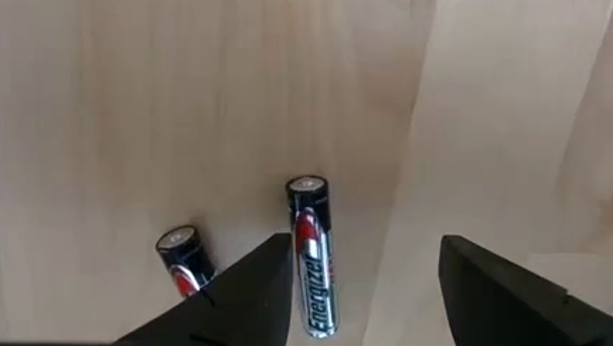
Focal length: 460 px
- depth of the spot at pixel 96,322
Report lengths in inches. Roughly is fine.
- about 5 inches
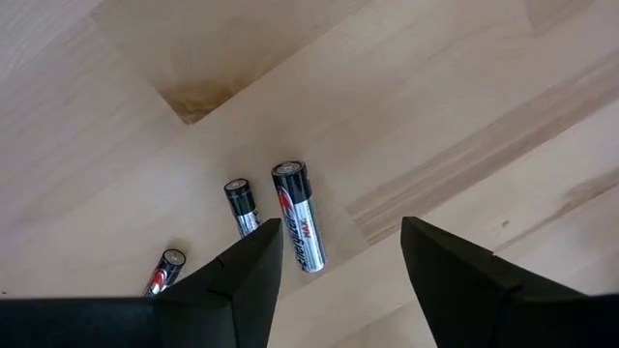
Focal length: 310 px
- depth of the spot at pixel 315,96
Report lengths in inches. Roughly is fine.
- about 5 inches
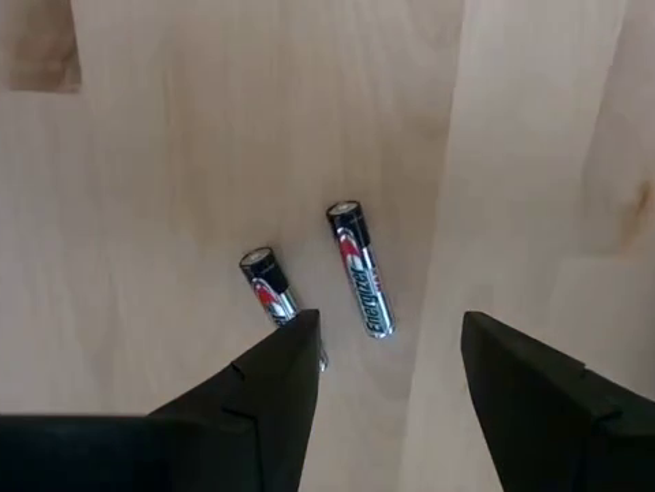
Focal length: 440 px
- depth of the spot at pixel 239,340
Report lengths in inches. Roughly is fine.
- about 6 inches
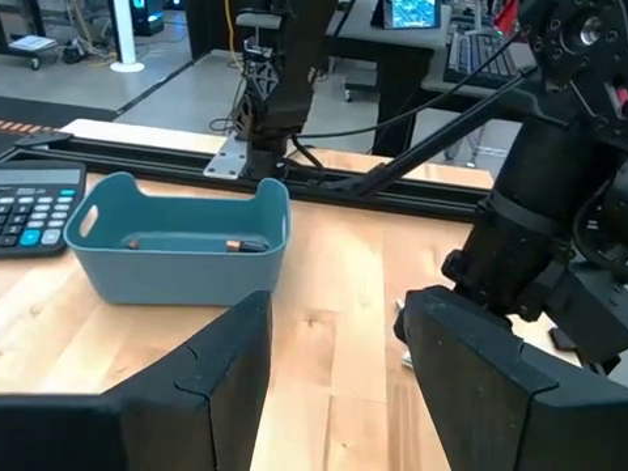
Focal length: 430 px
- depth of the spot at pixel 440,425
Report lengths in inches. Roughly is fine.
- about 3 inches
